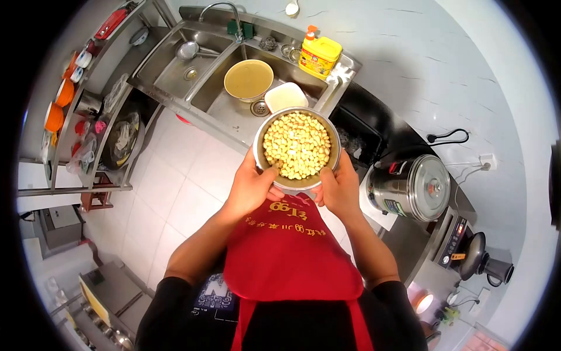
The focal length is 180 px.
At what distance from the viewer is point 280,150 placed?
35.3 centimetres

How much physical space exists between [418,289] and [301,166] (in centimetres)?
112.9

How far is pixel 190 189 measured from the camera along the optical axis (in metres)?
1.420

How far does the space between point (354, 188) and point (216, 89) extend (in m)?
0.840

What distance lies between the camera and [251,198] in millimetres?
301

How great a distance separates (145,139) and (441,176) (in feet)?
7.559

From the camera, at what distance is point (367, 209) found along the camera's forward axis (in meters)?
1.233

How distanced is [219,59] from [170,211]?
1.378 m

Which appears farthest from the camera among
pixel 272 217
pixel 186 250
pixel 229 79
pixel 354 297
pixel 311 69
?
pixel 229 79

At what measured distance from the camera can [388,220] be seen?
1.274 m

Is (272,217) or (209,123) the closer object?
(272,217)

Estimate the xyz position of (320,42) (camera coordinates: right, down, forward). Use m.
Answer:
(0.110, -0.518, 0.494)

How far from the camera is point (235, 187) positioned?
12.30 inches

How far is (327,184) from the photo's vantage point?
1.025 feet

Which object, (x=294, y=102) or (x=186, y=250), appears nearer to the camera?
(x=186, y=250)

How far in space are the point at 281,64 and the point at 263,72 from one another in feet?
0.575

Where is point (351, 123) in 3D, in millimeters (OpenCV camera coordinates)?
(407, -412, 1104)

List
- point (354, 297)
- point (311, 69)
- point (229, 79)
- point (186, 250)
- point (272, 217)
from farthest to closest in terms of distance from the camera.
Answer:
1. point (229, 79)
2. point (311, 69)
3. point (272, 217)
4. point (186, 250)
5. point (354, 297)

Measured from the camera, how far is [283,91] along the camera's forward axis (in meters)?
0.817

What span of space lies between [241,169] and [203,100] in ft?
2.222

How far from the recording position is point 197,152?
1.349m

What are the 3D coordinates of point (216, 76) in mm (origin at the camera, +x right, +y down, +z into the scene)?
(-364, -536, 716)
